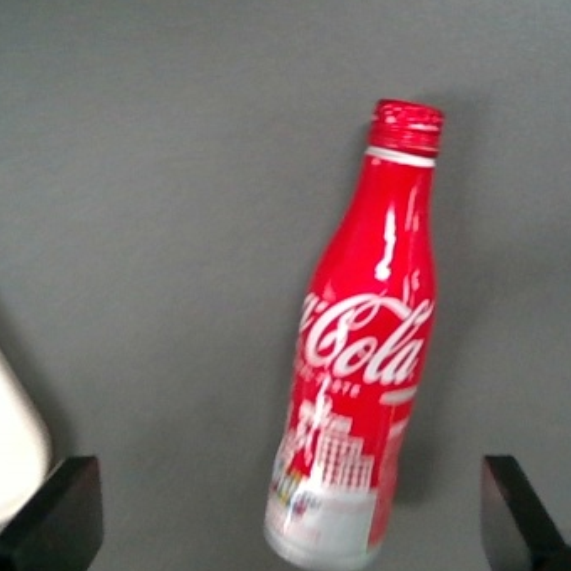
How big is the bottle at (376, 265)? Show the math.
True size: about 17.6 cm
Opposite edges: (316, 570), (409, 102)
Apparent size = sqrt((409 - 316)^2 + (570 - 102)^2) = 477 px
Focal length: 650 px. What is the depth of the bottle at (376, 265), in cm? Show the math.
Distance = focal length * true size / apparent size = 650 * 17.6 / 477 = 24.0 cm
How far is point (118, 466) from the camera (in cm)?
30.8
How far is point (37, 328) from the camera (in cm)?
30.0
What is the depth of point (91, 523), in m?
0.137
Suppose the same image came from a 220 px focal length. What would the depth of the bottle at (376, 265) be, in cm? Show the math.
Distance = focal length * true size / apparent size = 220 * 17.6 / 477 = 8.1 cm
